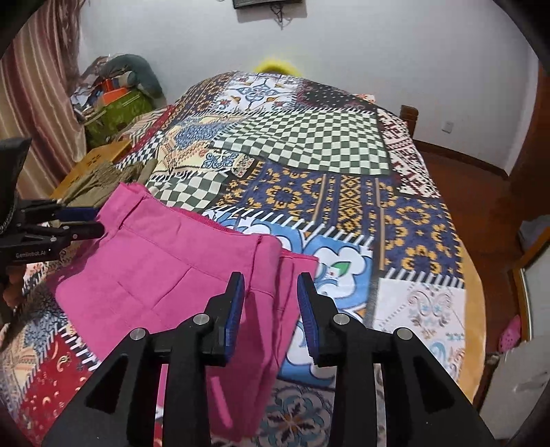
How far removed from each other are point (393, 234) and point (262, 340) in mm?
156

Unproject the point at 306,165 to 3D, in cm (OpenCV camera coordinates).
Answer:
(5.4, -9.0, 29.6)

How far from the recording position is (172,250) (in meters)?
0.170

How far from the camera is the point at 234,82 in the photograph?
50.1cm

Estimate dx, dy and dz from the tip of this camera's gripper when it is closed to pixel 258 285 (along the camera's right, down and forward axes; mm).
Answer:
(-8, 3, 13)

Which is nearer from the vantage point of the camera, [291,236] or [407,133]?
[291,236]

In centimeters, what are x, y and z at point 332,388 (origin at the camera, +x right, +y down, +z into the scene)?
(4.7, 11.8, 11.9)

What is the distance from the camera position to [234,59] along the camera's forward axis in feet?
3.392

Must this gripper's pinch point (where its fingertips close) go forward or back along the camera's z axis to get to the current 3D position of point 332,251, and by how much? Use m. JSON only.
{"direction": "forward", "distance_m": 0.058}

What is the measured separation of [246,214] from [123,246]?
0.131 meters

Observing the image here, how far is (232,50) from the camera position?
38.51 inches

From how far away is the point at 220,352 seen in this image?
0.061 meters

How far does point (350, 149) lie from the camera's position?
0.297 metres

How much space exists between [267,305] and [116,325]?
0.122 meters

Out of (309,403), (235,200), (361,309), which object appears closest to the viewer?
(309,403)

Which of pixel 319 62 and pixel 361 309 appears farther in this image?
pixel 319 62

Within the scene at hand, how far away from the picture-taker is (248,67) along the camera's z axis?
1.074 metres

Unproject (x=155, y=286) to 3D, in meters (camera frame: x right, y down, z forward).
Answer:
(-0.089, 0.046, 0.147)

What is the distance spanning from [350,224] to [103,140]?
1.770 metres

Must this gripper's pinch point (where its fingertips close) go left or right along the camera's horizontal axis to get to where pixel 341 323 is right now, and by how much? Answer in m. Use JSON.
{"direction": "right", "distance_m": 0.027}

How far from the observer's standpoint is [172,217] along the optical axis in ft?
0.640

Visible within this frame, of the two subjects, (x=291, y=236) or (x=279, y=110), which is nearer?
(x=291, y=236)

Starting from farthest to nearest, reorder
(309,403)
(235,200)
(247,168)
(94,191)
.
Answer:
1. (94,191)
2. (247,168)
3. (235,200)
4. (309,403)

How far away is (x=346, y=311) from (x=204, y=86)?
25.92 inches

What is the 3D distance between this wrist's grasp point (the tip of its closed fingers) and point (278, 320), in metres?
0.034

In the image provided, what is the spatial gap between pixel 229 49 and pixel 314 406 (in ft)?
5.109

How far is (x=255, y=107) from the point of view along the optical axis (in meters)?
0.439
